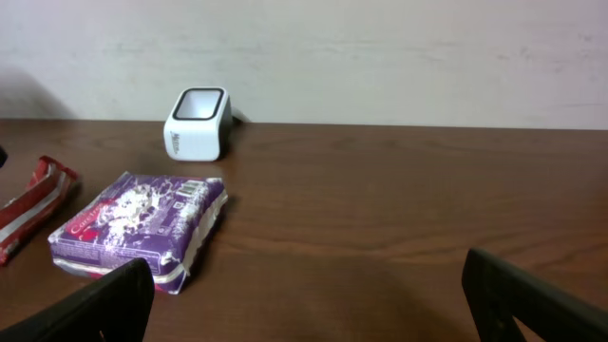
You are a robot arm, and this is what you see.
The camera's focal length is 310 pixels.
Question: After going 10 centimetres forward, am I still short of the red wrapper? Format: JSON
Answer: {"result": true}

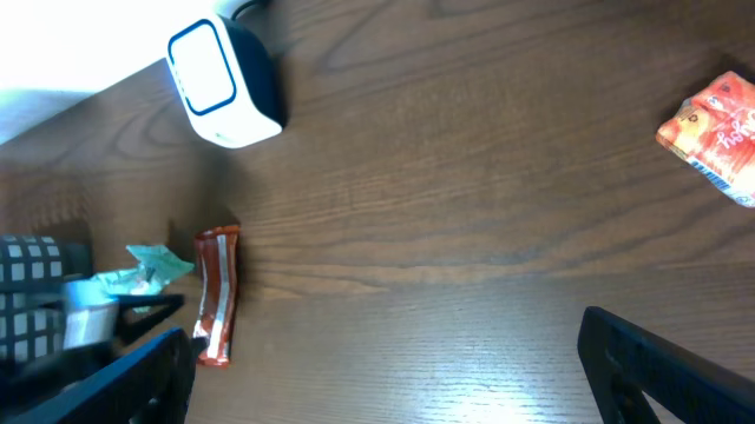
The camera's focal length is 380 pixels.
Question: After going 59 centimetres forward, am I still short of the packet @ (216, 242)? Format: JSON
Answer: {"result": false}

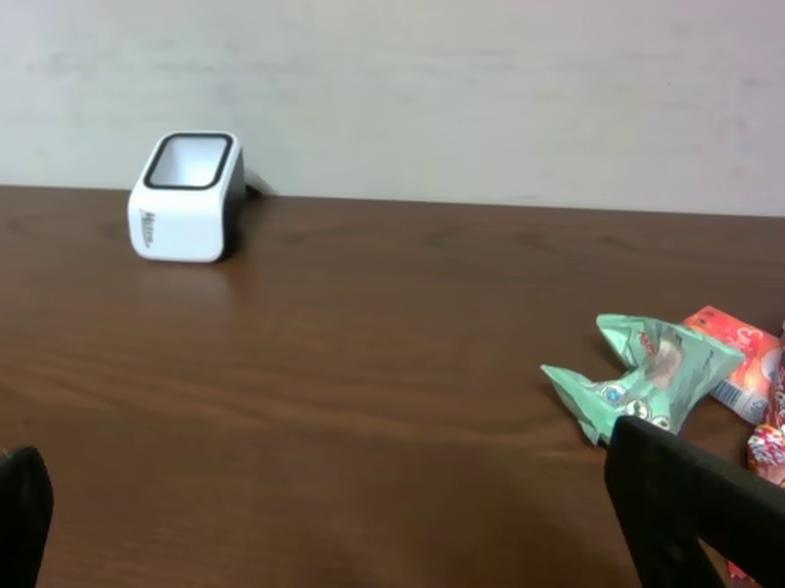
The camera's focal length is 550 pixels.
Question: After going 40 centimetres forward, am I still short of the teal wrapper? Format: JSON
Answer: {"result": false}

